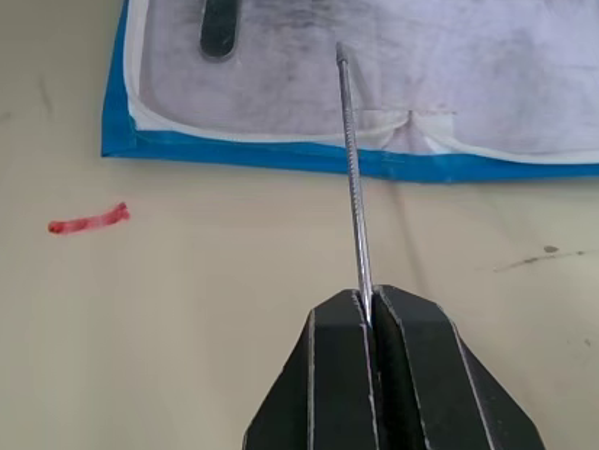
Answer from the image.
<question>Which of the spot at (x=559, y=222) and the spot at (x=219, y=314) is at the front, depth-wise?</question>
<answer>The spot at (x=219, y=314)</answer>
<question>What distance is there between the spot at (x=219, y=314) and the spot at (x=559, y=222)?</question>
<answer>11.7cm</answer>
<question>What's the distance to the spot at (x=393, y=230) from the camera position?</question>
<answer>17.8cm</answer>
